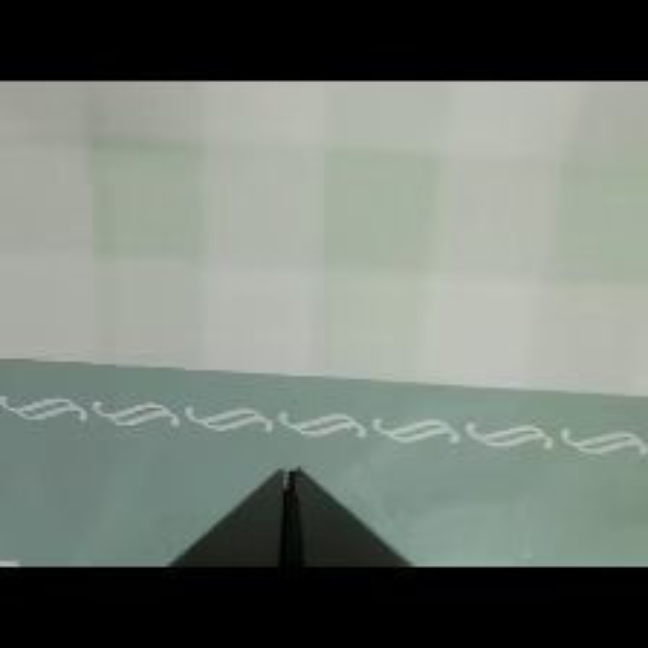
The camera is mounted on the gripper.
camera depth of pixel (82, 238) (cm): 25
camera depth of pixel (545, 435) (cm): 27
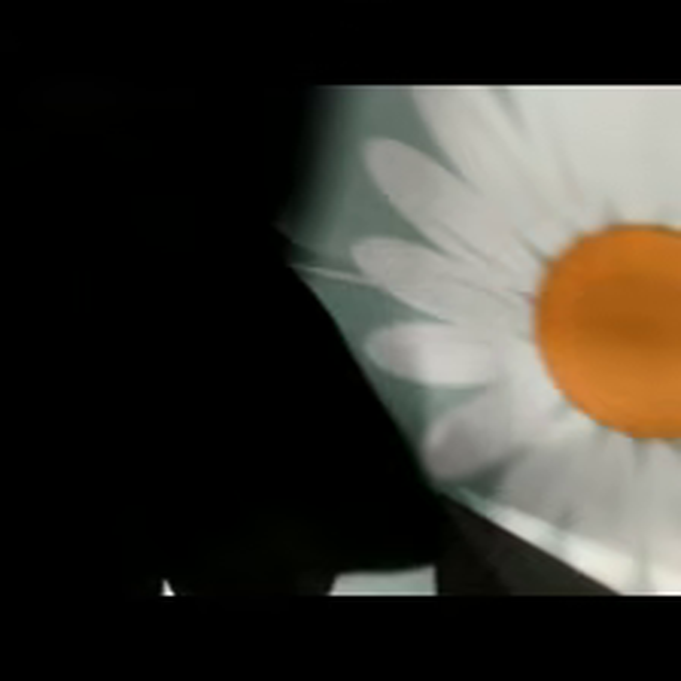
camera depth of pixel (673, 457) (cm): 13
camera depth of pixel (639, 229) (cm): 11
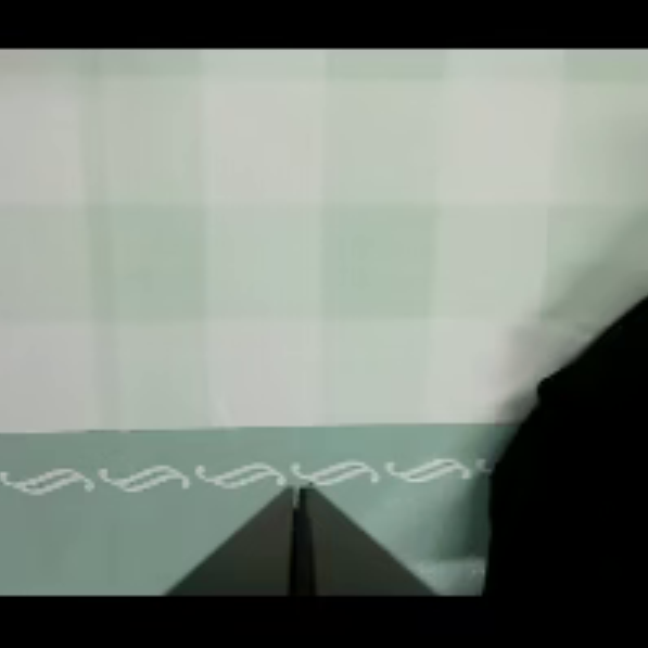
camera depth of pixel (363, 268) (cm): 28
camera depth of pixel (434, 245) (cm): 29
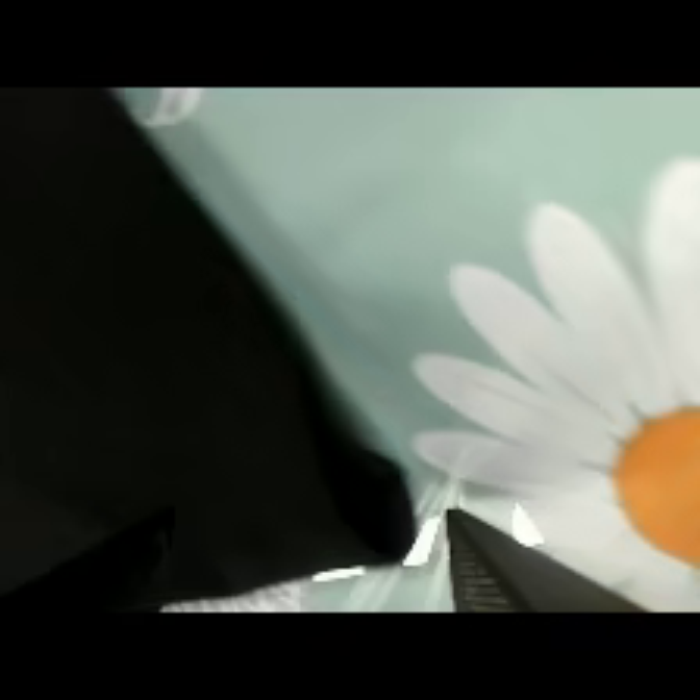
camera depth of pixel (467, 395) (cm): 16
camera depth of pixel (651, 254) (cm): 13
